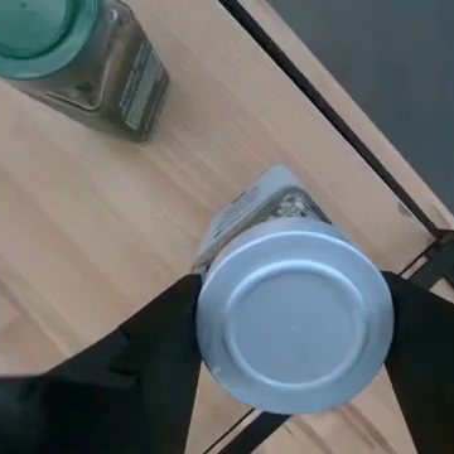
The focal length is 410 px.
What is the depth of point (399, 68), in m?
1.10
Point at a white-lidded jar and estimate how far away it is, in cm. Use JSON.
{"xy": [291, 319], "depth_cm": 8.8}
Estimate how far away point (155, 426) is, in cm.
6.6
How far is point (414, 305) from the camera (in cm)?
8.3
